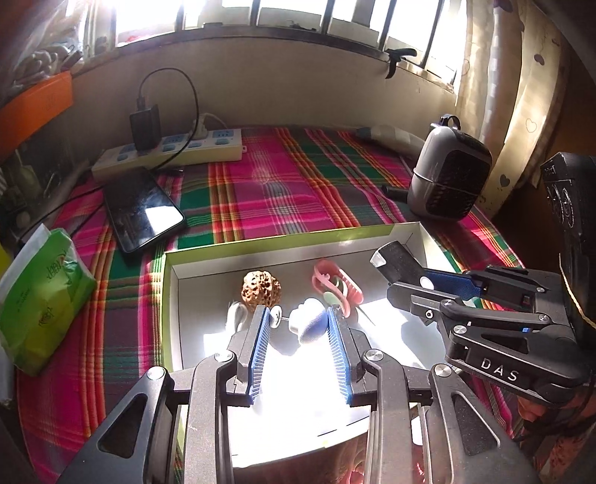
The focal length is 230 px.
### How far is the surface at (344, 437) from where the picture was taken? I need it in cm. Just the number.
9.0

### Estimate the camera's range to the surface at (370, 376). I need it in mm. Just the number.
71

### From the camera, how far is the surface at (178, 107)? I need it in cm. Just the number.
32.6

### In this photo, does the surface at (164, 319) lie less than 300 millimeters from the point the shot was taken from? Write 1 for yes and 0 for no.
1

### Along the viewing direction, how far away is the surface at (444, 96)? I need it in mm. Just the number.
430

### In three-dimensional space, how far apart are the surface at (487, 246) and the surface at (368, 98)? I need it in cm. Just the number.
39.7

